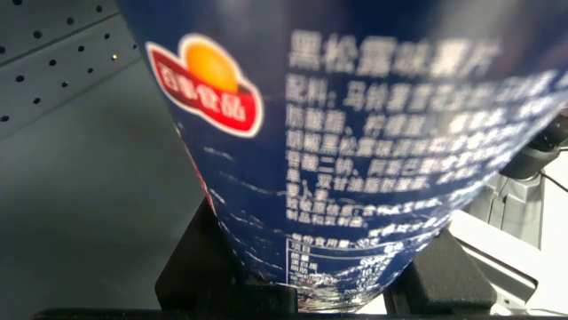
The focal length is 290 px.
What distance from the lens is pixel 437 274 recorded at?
0.07 meters
